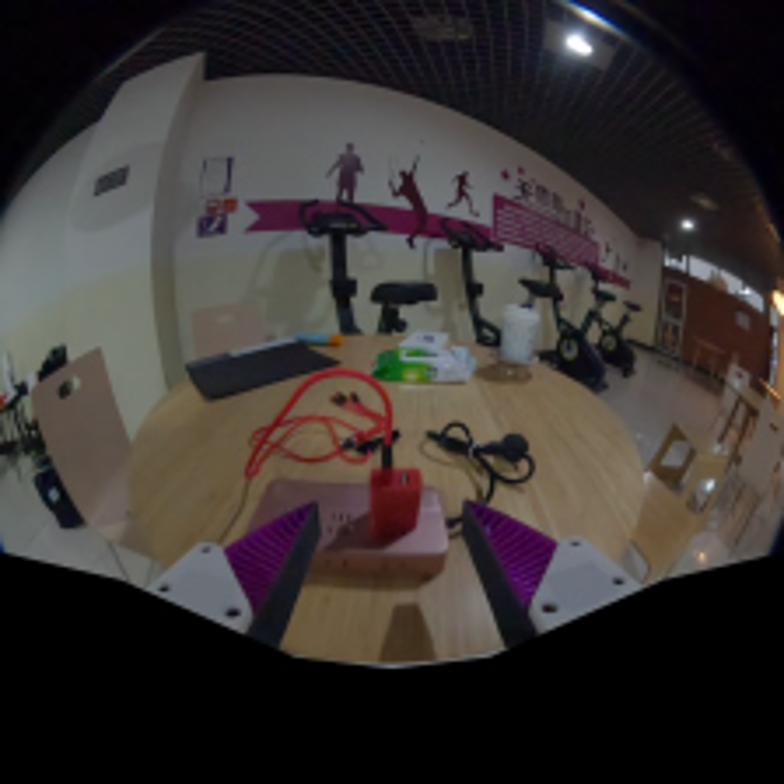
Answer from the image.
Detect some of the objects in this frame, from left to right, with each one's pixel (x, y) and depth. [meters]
1. wooden chair: [225, 327]; 1.268 m
2. black laptop: [250, 369]; 0.609 m
3. pink power strip: [348, 544]; 0.209 m
4. red charger: [393, 491]; 0.210 m
5. green wipes package: [393, 365]; 0.608 m
6. black exercise bike: [463, 236]; 2.112 m
7. black power cable: [516, 449]; 0.339 m
8. white plastic cup: [519, 334]; 0.612 m
9. black exercise bike: [572, 351]; 2.890 m
10. black exercise bike: [614, 348]; 3.498 m

